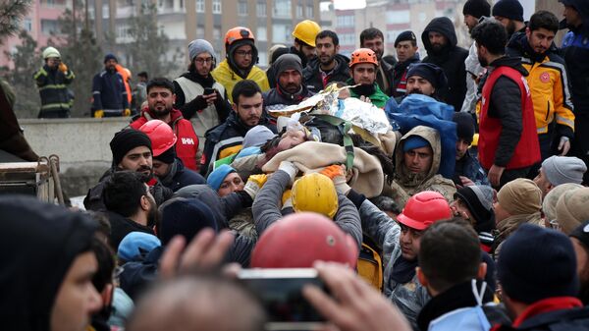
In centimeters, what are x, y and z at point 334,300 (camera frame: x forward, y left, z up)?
(211, -8, -27)

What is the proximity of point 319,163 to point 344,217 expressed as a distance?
0.81 m

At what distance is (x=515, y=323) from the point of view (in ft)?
11.6

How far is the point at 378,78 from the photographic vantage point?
1095 centimetres

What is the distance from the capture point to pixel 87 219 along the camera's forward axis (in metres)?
2.68

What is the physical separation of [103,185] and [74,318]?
421 centimetres

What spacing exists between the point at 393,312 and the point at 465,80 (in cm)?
875

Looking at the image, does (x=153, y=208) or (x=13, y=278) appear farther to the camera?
(x=153, y=208)

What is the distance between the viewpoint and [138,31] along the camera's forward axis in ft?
189

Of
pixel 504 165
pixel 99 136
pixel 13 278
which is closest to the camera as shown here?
pixel 13 278

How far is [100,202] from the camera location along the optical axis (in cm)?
698

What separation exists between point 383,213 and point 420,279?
80.9 inches

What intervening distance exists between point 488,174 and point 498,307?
4781mm

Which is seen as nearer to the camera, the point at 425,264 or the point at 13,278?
the point at 13,278

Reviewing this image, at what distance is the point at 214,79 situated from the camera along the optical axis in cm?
1055

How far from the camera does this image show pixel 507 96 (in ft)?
27.2

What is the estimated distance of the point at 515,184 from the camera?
22.3ft

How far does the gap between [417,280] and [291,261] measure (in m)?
2.62

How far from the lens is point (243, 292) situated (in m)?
1.92

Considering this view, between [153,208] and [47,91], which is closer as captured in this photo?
[153,208]

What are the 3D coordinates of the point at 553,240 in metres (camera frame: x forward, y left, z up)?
(3.55, -0.89, -0.26)

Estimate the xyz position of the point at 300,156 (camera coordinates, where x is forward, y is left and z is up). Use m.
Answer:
(6.29, -0.04, 0.05)

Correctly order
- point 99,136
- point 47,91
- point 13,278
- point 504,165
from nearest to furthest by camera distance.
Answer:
point 13,278 < point 504,165 < point 99,136 < point 47,91
